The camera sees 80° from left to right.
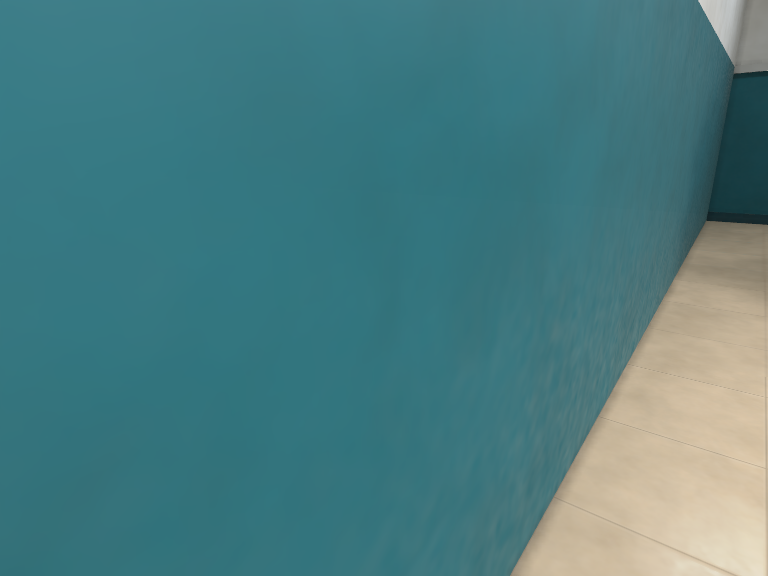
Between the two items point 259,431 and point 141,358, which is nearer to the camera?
point 141,358

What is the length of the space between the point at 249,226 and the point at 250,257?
30 mm

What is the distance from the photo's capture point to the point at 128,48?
0.328 m

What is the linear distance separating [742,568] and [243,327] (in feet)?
5.562

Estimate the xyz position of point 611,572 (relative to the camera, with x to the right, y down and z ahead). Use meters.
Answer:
(0.674, 0.843, 1.357)

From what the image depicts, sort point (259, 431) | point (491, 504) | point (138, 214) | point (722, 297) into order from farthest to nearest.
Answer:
point (722, 297), point (491, 504), point (259, 431), point (138, 214)

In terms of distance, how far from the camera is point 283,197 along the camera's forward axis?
1.510 ft

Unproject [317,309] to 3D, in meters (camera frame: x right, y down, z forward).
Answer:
(-0.076, 0.025, 0.526)

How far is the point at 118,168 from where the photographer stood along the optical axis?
336mm

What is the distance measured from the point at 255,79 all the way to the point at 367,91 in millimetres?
158

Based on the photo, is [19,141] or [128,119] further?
[128,119]

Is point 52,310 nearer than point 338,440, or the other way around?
point 52,310

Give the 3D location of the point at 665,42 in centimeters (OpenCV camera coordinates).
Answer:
(115.4, -100.7, 187.9)

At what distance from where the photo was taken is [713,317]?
3.085 metres

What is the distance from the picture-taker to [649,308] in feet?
9.531

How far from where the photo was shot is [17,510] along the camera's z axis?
0.321 meters

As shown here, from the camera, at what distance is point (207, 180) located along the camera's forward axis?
0.393 metres

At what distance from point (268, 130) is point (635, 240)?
2087 millimetres

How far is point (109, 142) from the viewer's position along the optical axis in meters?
0.329

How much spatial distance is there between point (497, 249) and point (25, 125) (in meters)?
0.755

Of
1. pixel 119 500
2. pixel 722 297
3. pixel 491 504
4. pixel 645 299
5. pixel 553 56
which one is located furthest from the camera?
pixel 722 297

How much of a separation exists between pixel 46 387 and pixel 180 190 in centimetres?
17.4

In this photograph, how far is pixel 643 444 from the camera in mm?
1893
